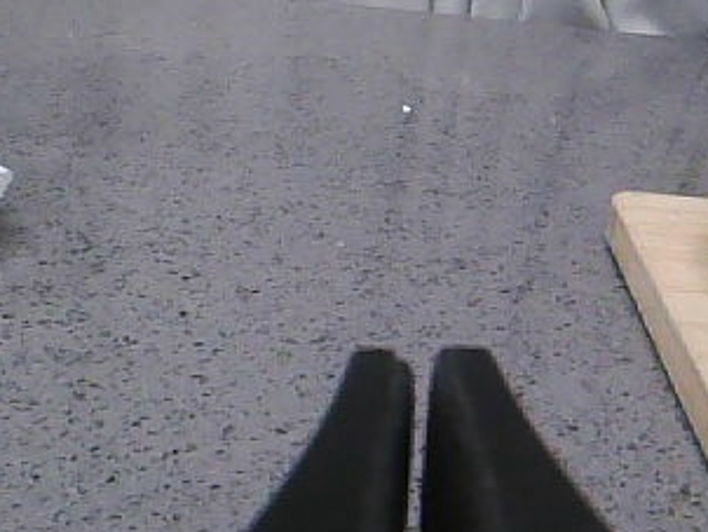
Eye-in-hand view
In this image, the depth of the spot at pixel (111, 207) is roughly 41.7 cm.
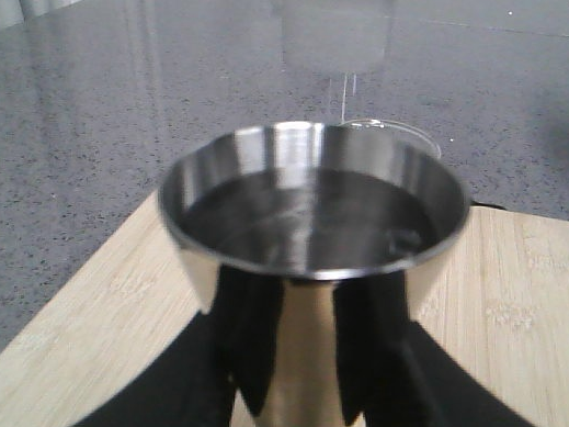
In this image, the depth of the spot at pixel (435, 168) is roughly 8.9 cm.
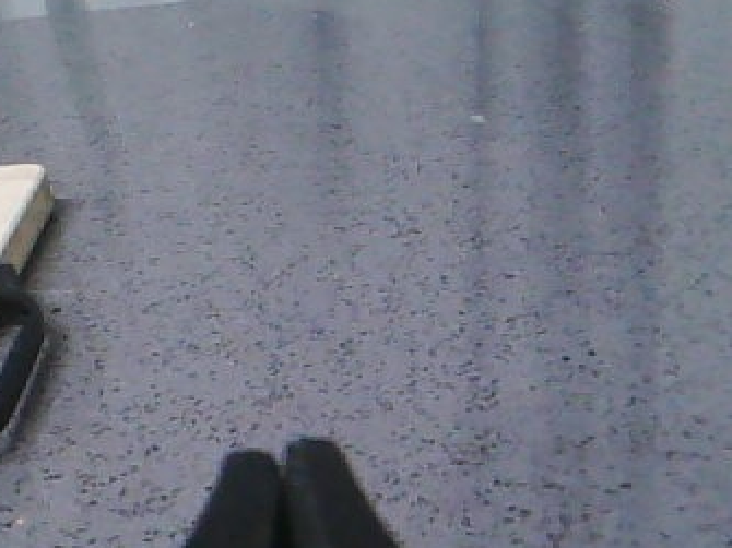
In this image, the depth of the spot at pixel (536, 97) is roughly 48.7 cm.
